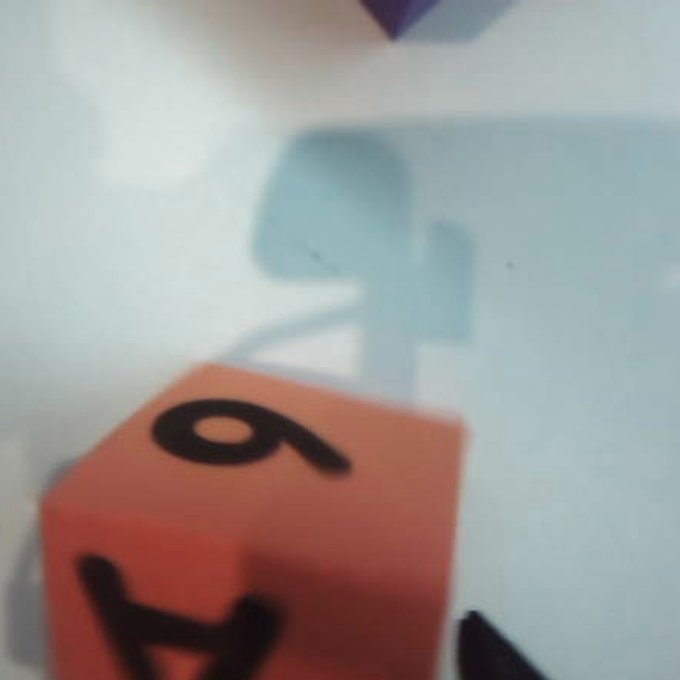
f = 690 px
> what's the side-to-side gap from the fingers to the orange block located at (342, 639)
right 0.018 m
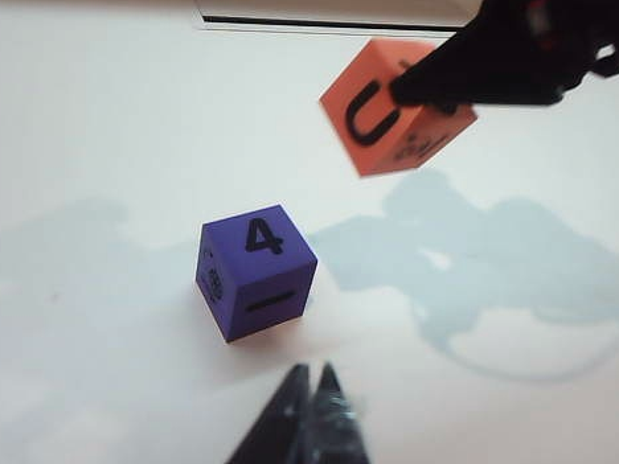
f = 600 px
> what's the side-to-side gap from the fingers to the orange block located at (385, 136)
right 0.014 m
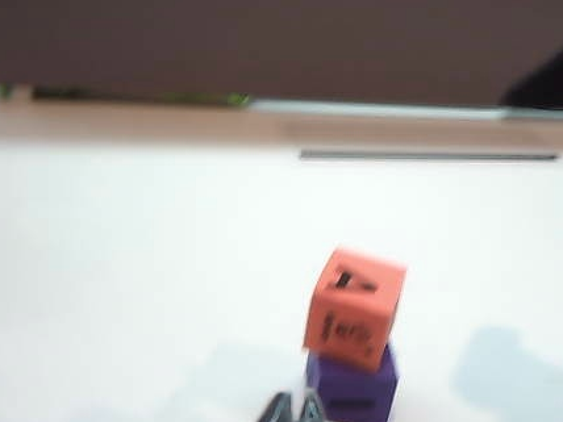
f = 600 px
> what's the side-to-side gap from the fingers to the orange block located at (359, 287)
right 0.010 m
